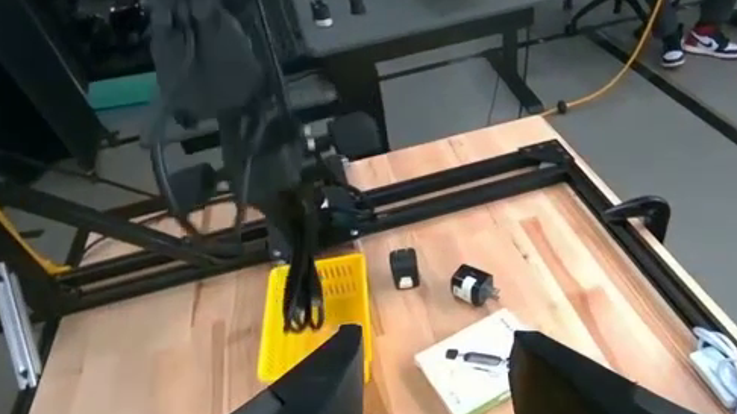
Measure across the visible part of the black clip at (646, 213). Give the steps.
Real size ~ 6.6 cm
Edges: (620, 203), (668, 222)
Apparent size = sqrt((668 - 620)**2 + (222 - 203)**2) = 52 px
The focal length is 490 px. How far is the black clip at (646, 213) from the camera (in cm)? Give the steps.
Distance from the camera = focal length * real size / apparent size = 490 * 6.6 / 52 = 62.2 cm
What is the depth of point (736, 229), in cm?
172.2
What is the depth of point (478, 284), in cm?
55.5
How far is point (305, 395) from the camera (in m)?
0.072
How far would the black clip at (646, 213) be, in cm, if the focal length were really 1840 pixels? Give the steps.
Distance from the camera = focal length * real size / apparent size = 1840 * 6.6 / 52 = 233.5 cm
